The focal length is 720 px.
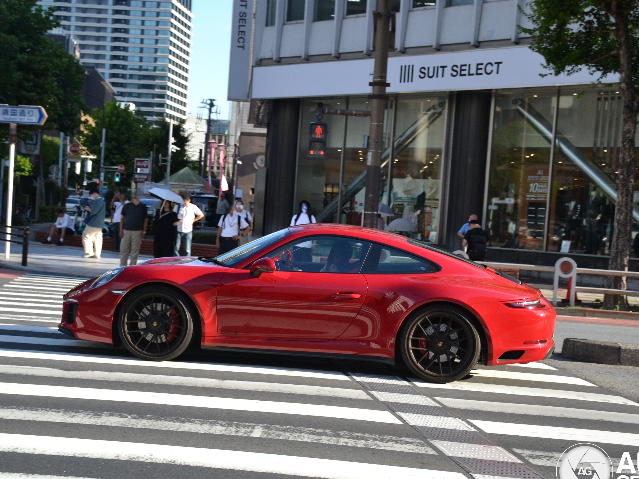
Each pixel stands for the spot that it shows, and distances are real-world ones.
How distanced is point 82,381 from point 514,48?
1779cm

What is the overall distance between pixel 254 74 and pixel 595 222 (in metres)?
13.6

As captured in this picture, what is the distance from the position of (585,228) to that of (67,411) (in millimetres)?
18188

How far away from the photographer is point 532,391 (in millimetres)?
6936

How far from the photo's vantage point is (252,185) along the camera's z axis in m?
50.5

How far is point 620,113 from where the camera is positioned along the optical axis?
20.5 metres

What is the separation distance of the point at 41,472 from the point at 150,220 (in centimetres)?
2752

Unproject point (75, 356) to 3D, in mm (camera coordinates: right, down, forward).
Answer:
(-2413, 1161, 7054)

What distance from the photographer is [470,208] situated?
877 inches

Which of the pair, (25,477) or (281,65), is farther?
(281,65)

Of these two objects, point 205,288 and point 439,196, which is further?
point 439,196

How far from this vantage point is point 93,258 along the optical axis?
66.9ft

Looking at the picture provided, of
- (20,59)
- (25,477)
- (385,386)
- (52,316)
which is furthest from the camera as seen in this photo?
(20,59)

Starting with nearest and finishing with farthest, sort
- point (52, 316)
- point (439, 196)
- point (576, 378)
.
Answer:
point (576, 378) < point (52, 316) < point (439, 196)

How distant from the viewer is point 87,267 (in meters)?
17.6

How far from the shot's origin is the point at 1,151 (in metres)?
51.4

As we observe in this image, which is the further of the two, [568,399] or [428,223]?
[428,223]

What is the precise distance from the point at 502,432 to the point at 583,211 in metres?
16.6

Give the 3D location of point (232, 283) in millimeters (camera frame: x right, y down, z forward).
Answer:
(-835, 423, 6849)

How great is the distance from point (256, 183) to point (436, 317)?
21996 mm

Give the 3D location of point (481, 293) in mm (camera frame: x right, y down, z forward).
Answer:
(1533, 517, 6823)

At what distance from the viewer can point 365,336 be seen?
22.3ft

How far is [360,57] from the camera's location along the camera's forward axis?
2401 cm
